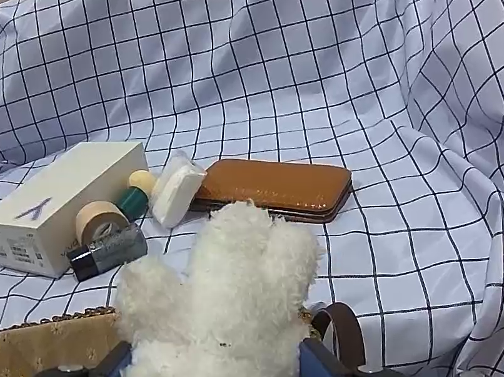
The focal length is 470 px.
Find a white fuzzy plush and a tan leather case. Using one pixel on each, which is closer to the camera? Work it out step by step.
White fuzzy plush: at (212, 371), depth ≈ 11.4 cm
Tan leather case: at (309, 193), depth ≈ 41.6 cm
Depths: 11.4 < 41.6
Closer to the camera: white fuzzy plush
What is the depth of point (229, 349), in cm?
12.1
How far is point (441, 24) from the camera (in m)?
0.419
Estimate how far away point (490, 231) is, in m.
0.336
